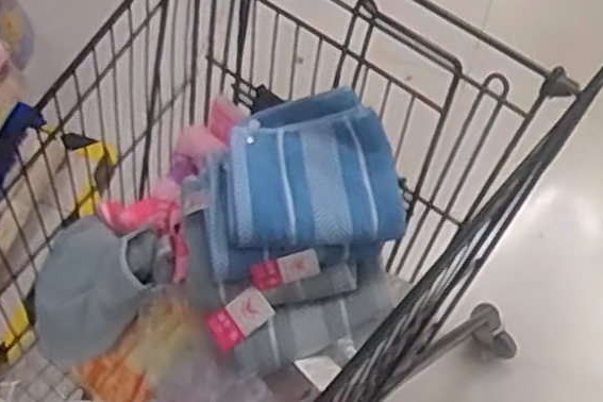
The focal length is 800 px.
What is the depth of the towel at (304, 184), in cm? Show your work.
Opposite edges: (203, 208), (398, 177)
Physical size ≈ 21.6 cm
Size in pixels = sqrt((398 - 203)^2 + (208 - 177)^2) = 197 px
Depth = focal length * physical size / size in pixels = 800 * 21.6 / 197 = 87.7 cm
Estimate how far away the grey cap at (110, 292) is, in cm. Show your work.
Opposite edges: (89, 215), (88, 360)
Physical size ≈ 17.4 cm
Size in pixels = sqrt((89 - 88)^2 + (360 - 215)^2) = 145 px
Depth = focal length * physical size / size in pixels = 800 * 17.4 / 145 = 96.0 cm
